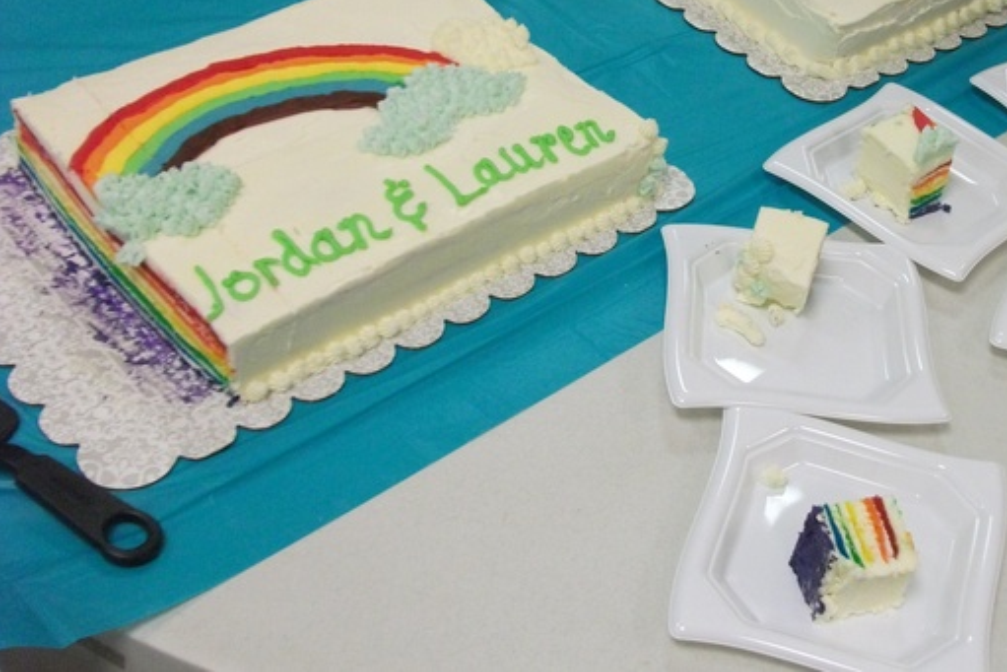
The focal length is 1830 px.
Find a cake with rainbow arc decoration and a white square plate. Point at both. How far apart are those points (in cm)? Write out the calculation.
Cake with rainbow arc decoration: at (334, 170), depth ≈ 110.1 cm
White square plate: at (970, 188), depth ≈ 126.4 cm
Difference in the image plane ≈ 40.6 cm
Depth difference = 126.4 - 110.1 = 16.3 cm
Straight-line distance = sqrt(difference in the image plane^2 + depth difference^2) = sqrt(40.6^2 + 16.3^2) = 43.7 cm
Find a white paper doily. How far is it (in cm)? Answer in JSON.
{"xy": [765, 56], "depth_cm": 134.5}
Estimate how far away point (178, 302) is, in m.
1.039
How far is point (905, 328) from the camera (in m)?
1.143
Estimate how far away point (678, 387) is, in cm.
108.2
